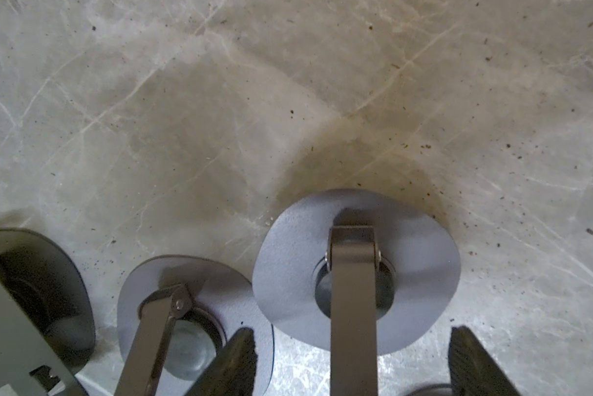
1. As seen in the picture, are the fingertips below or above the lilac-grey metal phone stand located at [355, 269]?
Below
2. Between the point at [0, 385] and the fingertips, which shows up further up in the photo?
The fingertips
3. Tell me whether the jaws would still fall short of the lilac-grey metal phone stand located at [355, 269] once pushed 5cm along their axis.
Nope
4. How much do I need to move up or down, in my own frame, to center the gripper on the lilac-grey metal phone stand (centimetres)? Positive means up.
0.6
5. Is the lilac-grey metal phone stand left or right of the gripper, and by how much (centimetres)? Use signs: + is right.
0.2
